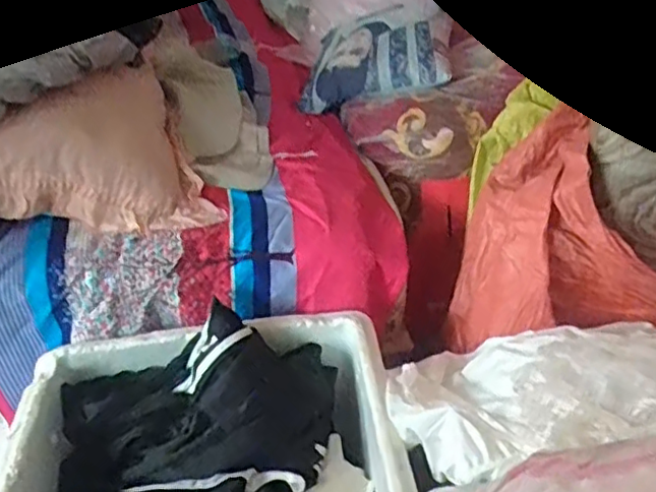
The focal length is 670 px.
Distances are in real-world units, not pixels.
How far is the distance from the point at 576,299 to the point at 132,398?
62.6 cm

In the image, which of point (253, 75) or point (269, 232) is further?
point (253, 75)

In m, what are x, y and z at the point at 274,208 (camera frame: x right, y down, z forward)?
(-0.079, -0.054, 0.979)

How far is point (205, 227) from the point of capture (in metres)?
0.94

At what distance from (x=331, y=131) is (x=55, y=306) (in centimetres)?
55.2

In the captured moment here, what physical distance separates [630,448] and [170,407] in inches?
22.93

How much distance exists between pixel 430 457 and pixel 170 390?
0.36 meters

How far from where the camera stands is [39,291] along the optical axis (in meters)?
0.96

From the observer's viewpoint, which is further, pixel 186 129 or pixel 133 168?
pixel 186 129

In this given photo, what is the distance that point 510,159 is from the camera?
100.7 cm

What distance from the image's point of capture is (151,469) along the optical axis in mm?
816

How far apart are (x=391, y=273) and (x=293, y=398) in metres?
0.25

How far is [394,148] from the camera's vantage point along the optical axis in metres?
1.15

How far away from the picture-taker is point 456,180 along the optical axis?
1.15 metres

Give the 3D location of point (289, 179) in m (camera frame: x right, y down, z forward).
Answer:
(-0.060, -0.103, 1.042)

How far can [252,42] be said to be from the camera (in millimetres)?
1500

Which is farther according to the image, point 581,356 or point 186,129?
point 186,129

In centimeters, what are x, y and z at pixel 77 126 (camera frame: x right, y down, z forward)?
(-34.5, -16.5, 92.5)

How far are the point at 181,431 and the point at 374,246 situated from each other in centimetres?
36.6

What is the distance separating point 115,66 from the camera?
3.454 ft

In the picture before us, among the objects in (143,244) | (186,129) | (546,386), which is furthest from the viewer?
(186,129)

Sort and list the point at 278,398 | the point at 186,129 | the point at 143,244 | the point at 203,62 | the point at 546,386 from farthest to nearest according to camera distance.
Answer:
the point at 203,62, the point at 186,129, the point at 143,244, the point at 278,398, the point at 546,386

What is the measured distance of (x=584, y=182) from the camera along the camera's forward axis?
0.87 m
